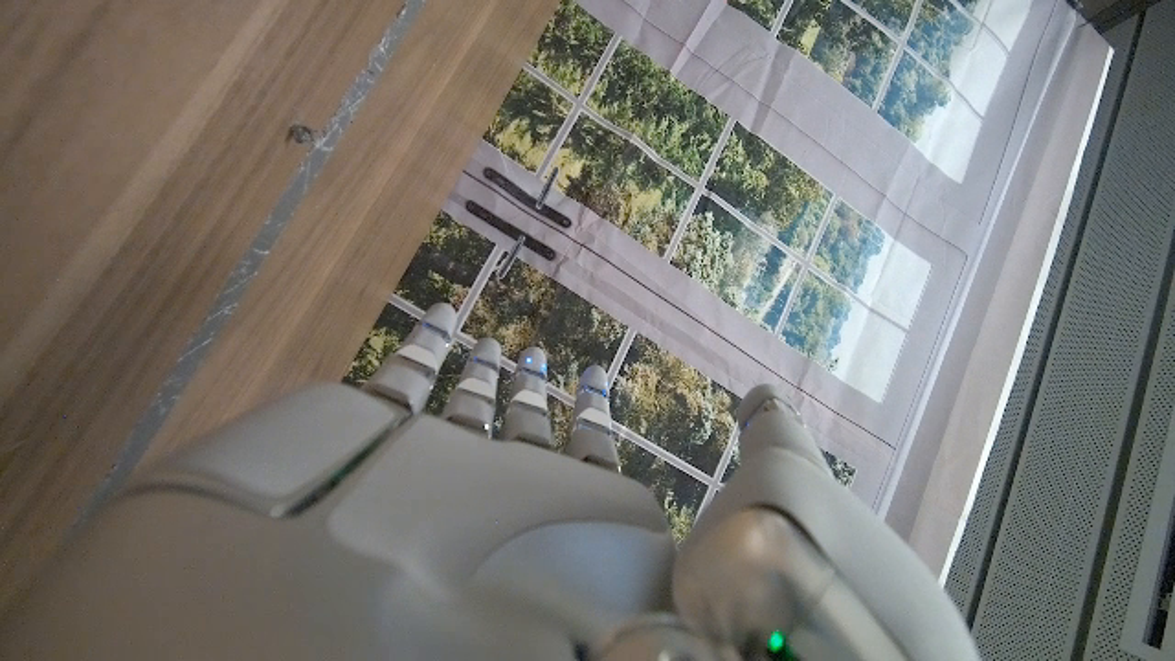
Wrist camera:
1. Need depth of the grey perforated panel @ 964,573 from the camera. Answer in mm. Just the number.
1140
